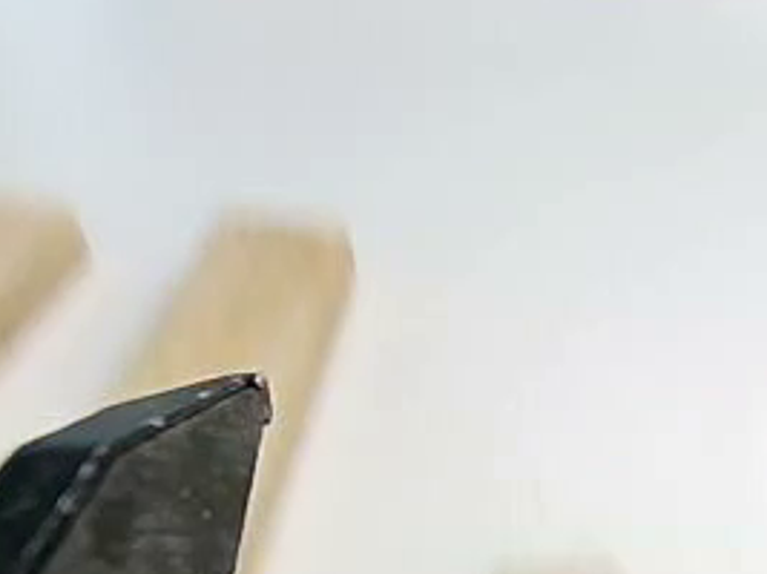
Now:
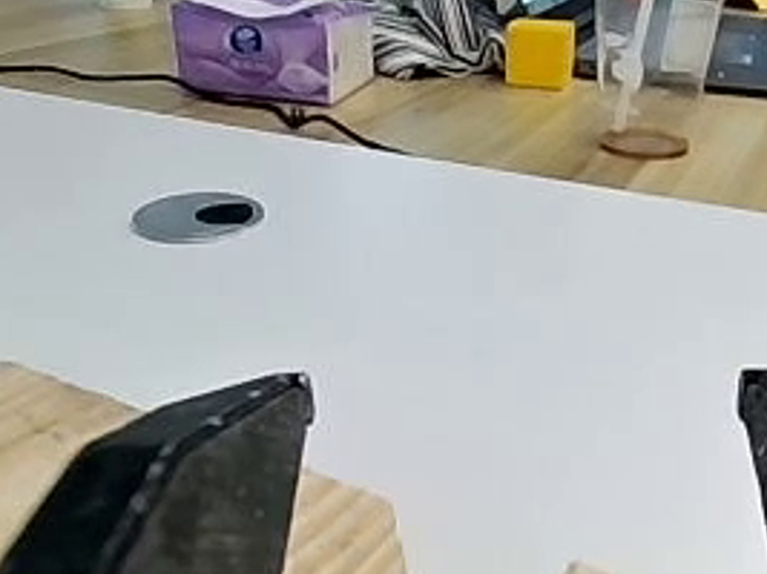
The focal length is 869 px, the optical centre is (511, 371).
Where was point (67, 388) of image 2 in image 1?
out of view
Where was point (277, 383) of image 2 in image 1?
on the gripper
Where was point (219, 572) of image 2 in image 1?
on the gripper
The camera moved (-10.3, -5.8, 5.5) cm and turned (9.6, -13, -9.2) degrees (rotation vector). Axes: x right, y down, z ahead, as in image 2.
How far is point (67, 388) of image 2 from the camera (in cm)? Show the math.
Same point in image 1: out of view, so can't triangulate
Depth by eye ≈ 24.4 cm
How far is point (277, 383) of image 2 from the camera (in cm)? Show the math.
Same point in image 1: it moves with the camera, so can't triangulate
Depth by eye ≈ 9.8 cm
